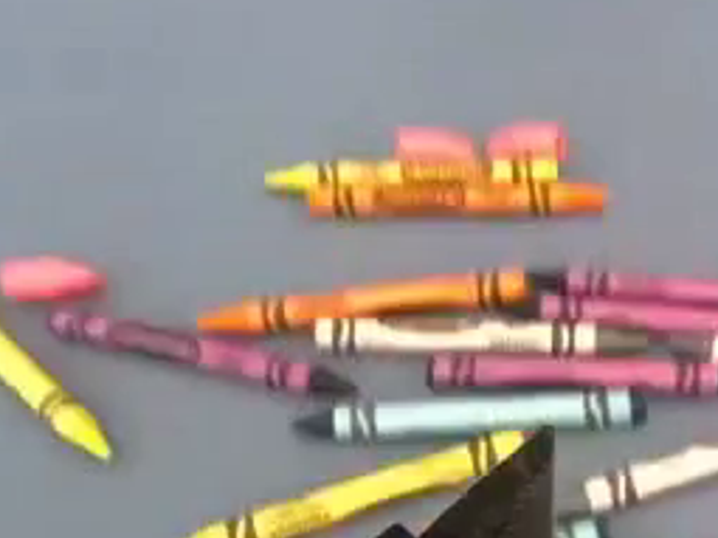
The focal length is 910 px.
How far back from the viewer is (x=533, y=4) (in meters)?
0.340

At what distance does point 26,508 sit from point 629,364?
0.157 m

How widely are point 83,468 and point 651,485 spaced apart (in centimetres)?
14.6

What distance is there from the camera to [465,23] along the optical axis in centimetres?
33.9

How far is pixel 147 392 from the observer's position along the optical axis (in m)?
0.264

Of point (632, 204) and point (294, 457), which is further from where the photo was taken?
point (632, 204)

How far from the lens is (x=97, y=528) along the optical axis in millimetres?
242

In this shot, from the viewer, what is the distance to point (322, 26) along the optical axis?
349 mm

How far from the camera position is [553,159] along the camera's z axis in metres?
0.285

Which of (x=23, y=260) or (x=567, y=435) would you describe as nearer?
(x=567, y=435)

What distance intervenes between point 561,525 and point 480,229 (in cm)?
9.9

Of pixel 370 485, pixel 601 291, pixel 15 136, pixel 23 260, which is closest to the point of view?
pixel 370 485

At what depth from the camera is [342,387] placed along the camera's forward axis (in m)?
0.250

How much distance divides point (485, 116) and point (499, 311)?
3.15 inches

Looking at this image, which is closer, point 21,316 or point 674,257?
point 674,257

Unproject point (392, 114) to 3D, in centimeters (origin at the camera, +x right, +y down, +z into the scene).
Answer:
(1.3, -5.2, 31.5)

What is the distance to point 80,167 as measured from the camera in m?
0.322

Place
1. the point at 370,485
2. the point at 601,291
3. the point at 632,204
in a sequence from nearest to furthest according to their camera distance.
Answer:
1. the point at 370,485
2. the point at 601,291
3. the point at 632,204

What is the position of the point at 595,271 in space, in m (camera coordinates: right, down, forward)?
(0.068, 0.001, 0.255)

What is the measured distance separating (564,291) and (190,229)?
0.117 m

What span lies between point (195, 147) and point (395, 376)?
114 millimetres

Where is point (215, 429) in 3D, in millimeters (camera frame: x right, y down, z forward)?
(-36, 43, 254)

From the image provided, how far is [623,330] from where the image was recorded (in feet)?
0.802
